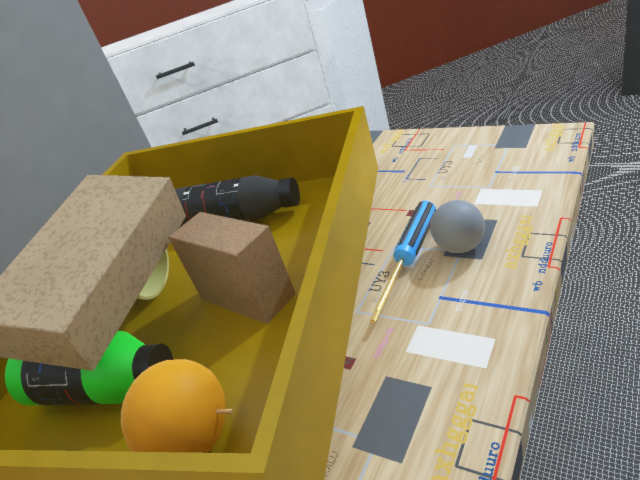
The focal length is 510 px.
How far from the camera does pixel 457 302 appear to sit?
37.4cm

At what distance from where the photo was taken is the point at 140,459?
24.3 centimetres

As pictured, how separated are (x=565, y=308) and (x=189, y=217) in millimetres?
1117

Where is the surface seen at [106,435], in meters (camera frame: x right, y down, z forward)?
(-0.150, 0.138, 0.358)

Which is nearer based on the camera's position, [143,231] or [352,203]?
[143,231]

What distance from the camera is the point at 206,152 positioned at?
0.589m

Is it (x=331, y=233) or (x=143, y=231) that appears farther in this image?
(x=143, y=231)

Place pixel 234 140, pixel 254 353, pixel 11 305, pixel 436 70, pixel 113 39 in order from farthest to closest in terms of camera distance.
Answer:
pixel 436 70 → pixel 113 39 → pixel 234 140 → pixel 254 353 → pixel 11 305

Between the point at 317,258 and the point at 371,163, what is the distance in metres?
0.228

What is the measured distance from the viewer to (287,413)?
0.825ft

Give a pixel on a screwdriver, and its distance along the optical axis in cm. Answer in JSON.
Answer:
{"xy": [408, 245], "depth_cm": 41.6}

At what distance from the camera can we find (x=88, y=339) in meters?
0.335

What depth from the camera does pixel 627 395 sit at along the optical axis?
1.088 metres

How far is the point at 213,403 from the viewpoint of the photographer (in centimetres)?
30.4

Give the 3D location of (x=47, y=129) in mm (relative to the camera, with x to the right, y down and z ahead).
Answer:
(-402, -163, 751)

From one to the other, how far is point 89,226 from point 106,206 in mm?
23

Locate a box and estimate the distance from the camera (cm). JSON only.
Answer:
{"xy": [86, 270], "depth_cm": 34.9}

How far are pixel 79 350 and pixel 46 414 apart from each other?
0.107 metres

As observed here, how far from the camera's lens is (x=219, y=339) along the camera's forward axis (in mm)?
408
